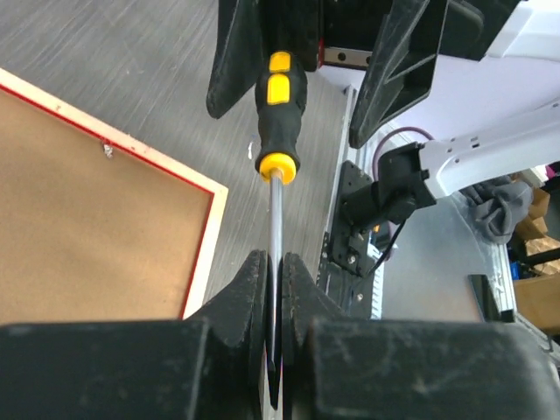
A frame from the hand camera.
Question: Check the photo: how much farther is the handle at pixel 278,87 than the spot at pixel 348,374? Roughly is fine.
Answer: 16 cm

Question: please estimate depth for the spot at pixel 120,99
Roughly is fine.
Answer: 42 cm

Question: Tell me how much more distant the spot at pixel 494,97 is than the spot at pixel 559,119. Roughly is fine.
Answer: 33 cm

